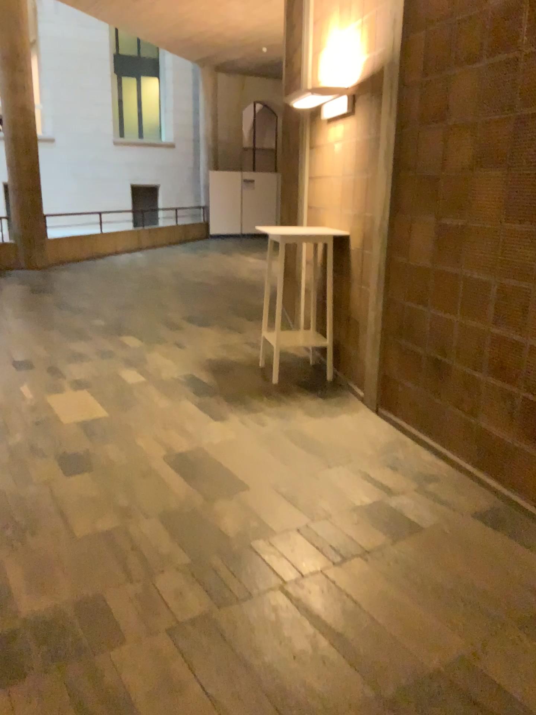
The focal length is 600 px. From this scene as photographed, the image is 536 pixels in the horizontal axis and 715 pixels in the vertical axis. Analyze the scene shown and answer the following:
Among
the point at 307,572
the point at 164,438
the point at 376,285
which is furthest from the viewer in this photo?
the point at 376,285

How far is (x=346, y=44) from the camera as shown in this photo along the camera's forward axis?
3.99 meters

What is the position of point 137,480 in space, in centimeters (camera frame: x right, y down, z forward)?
(-69, 65, 311)

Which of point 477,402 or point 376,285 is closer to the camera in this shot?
point 477,402

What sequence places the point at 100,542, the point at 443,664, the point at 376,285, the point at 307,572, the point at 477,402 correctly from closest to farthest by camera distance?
1. the point at 443,664
2. the point at 307,572
3. the point at 100,542
4. the point at 477,402
5. the point at 376,285

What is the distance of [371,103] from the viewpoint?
395 centimetres

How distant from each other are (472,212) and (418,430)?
1335 millimetres

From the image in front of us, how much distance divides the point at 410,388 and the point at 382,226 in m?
1.05

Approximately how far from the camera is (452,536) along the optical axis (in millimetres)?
2666

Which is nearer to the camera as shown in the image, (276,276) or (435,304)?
(435,304)

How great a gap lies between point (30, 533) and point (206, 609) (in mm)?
934

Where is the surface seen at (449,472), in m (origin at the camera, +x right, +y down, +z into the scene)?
(0.99, 0.64, 3.27)

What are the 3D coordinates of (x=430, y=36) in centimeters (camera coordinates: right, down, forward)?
(88, -174, 326)

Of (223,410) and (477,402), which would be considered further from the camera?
(223,410)

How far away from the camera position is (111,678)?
1856 mm

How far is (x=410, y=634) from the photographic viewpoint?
208 centimetres

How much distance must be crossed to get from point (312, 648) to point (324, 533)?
0.70 metres

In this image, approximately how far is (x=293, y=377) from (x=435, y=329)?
1602mm

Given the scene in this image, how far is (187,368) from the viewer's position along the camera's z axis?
16.2ft

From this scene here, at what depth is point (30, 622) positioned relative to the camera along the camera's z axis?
82.3 inches

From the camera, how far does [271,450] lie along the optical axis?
352 centimetres

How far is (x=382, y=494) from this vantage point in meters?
3.03

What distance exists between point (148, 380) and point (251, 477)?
5.87ft
